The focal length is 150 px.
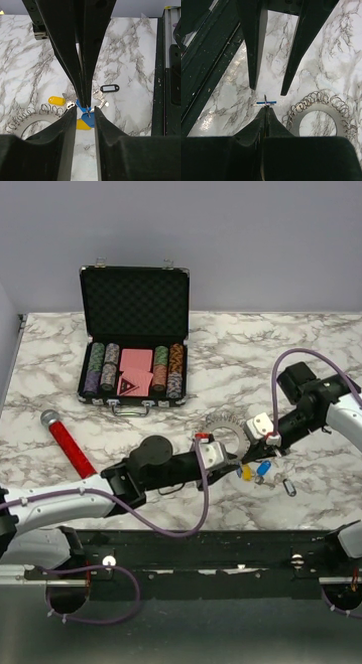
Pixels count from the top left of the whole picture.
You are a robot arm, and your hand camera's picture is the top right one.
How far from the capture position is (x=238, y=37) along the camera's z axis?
33.1 centimetres

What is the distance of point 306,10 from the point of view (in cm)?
8.9

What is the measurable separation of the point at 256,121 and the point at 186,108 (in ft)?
0.807

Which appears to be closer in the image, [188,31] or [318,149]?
[318,149]

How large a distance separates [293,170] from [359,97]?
0.374 m

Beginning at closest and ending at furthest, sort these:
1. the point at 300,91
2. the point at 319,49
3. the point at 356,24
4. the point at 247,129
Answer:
1. the point at 247,129
2. the point at 300,91
3. the point at 319,49
4. the point at 356,24

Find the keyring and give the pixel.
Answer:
[317, 109]

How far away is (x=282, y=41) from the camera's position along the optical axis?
1.113 ft

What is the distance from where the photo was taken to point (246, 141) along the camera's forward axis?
70 mm

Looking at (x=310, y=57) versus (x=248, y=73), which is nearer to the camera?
(x=248, y=73)

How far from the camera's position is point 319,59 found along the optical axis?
0.344 metres

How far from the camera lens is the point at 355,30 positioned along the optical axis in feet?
1.211

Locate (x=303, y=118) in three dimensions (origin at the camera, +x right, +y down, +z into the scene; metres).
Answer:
(0.068, 0.060, 0.318)

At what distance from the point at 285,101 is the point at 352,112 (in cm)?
15.9

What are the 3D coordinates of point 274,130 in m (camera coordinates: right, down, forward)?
(0.002, 0.024, 0.089)

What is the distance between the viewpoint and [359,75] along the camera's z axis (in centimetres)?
35.1

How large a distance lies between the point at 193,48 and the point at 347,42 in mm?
358

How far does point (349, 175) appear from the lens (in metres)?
0.029
